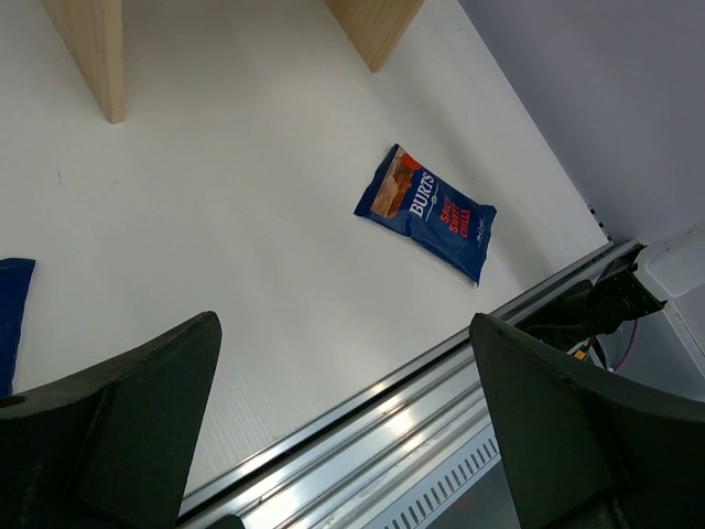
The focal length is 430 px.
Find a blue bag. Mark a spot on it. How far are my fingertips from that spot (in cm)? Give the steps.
Where the fingertips would meet: at (348, 324), depth ≈ 14.9 cm
Blue bag: at (408, 198), depth ≈ 55.8 cm
Ahead = object depth - fingertip depth = 55.8 - 14.9 = 40.9 cm
Right of the fingertips ≈ 7.2 cm
Down from the fingertips ≈ -11.0 cm
Straight-line distance = sqrt(ahead^2 + right^2 + down^2) = sqrt(40.9^2 + 7.2^2 + (-11.0)^2) = 43.0 cm
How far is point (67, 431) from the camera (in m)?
0.07
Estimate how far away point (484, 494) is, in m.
0.48
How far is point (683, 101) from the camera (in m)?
0.69
